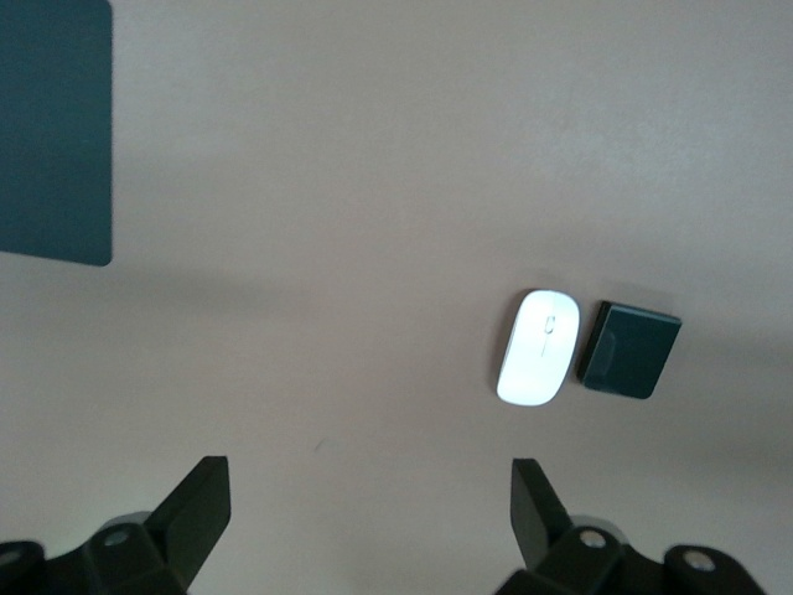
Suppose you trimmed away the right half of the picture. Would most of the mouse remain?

no

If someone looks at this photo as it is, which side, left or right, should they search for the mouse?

right

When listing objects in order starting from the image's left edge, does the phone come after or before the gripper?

after

